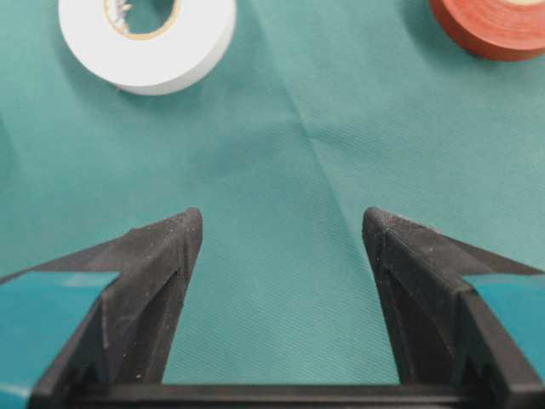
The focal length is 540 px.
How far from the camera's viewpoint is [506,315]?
0.089 metres

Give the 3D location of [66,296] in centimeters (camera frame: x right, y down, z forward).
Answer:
(-3.5, 1.7, 9.5)

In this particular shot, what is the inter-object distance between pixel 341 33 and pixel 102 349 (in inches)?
7.59

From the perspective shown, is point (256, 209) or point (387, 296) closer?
point (387, 296)

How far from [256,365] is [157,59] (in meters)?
0.143

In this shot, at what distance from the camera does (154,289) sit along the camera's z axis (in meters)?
0.127

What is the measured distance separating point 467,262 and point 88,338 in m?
0.074

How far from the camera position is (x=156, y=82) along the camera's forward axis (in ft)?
0.774

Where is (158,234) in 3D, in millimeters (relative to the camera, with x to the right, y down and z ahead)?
(-26, 8, 134)

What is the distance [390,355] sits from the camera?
238mm

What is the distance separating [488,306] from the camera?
0.091 metres

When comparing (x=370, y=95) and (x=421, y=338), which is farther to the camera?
(x=370, y=95)

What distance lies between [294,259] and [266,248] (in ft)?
0.044

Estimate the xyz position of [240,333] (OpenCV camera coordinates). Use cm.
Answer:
(-1.1, 6.0, 24.5)

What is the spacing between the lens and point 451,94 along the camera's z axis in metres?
0.242

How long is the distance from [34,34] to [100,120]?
54 mm

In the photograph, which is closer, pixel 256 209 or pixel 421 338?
pixel 421 338

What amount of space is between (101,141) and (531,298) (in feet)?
0.687

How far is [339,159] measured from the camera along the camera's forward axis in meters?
0.246

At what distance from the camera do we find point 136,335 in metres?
0.132

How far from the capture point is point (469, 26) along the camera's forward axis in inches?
8.86
